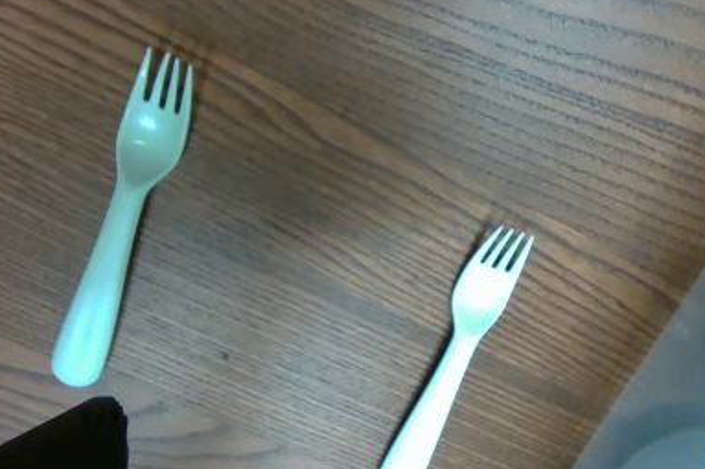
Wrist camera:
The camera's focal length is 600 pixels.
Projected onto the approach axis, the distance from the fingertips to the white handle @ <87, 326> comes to 140 mm.
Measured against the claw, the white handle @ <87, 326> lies left.
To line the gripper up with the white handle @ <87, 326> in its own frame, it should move 146 mm left and 84 mm down.
